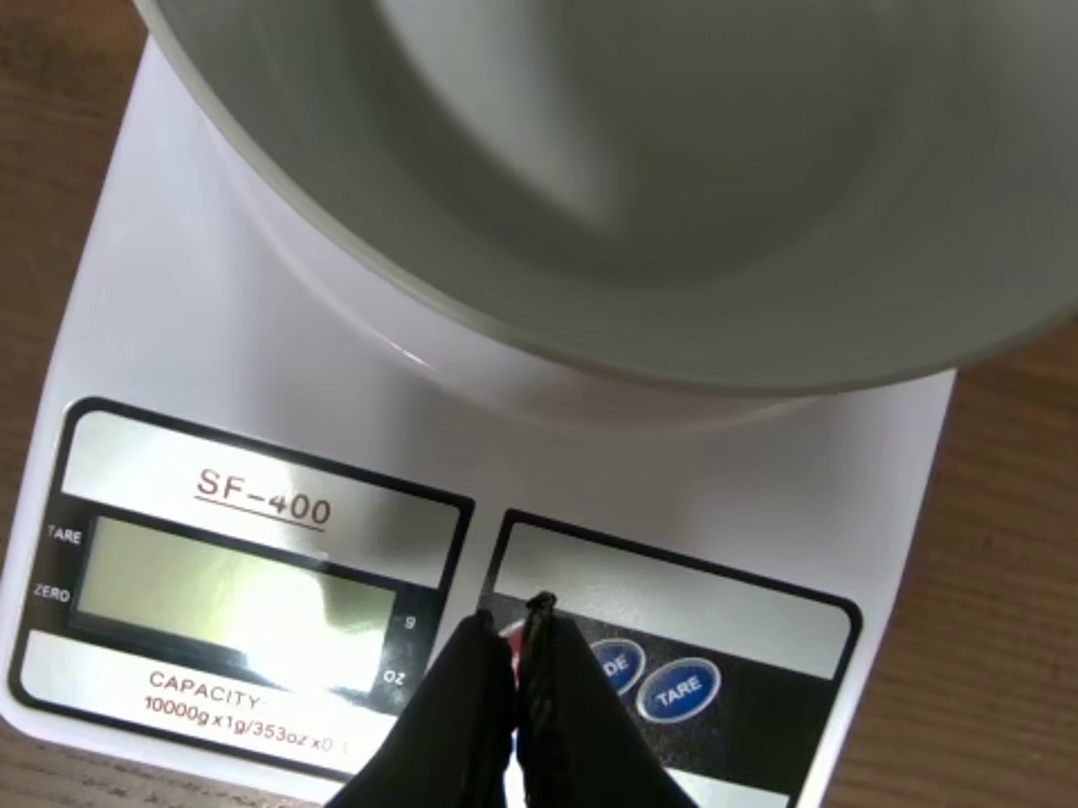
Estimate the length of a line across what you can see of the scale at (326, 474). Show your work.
Real size ≈ 15.0 cm
Edges: (48, 378), (883, 629)
Size in pixels = sqrt((883 - 48)^2 + (629 - 378)^2) = 872 px
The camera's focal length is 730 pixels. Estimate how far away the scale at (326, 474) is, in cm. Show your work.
Distance = focal length * real size / size in pixels = 730 * 15.0 / 872 = 12.6 cm
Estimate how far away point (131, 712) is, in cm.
12.5
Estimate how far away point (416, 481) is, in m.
0.123
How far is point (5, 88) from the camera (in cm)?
13.6
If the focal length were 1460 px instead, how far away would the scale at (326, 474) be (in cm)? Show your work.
Distance = focal length * real size / size in pixels = 1460 * 15.0 / 872 = 25.1 cm
